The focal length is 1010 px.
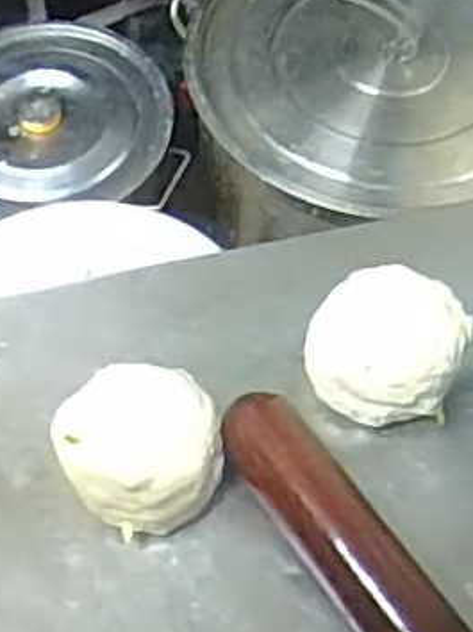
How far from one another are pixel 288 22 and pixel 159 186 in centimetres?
24.5

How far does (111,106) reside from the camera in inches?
49.21

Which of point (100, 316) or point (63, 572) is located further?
point (100, 316)

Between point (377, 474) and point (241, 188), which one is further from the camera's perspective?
point (241, 188)

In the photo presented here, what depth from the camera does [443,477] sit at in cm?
50.6

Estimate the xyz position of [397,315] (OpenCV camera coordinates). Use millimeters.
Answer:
(79, -1, 500)

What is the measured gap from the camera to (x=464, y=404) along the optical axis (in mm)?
534

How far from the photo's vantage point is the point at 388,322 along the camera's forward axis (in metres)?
0.50

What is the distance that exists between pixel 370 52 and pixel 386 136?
11.0 centimetres

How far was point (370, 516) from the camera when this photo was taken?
46.4cm

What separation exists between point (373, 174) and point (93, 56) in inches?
16.30

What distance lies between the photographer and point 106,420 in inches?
18.51

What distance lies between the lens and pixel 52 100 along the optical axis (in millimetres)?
1227

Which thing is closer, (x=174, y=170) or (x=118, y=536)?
(x=118, y=536)

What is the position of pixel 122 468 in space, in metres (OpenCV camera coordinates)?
(-0.052, 0.069, 0.456)

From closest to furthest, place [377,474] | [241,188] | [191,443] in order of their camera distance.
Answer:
1. [191,443]
2. [377,474]
3. [241,188]

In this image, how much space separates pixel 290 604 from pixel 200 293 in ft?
0.55

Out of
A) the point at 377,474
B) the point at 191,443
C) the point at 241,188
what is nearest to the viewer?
the point at 191,443

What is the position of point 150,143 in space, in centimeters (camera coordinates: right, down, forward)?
(-10.5, -21.0, 122.4)

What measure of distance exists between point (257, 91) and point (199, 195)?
0.14m

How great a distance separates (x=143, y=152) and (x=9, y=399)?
744 mm

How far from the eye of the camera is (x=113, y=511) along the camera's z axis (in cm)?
46.4

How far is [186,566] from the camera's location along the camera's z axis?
1.567 feet
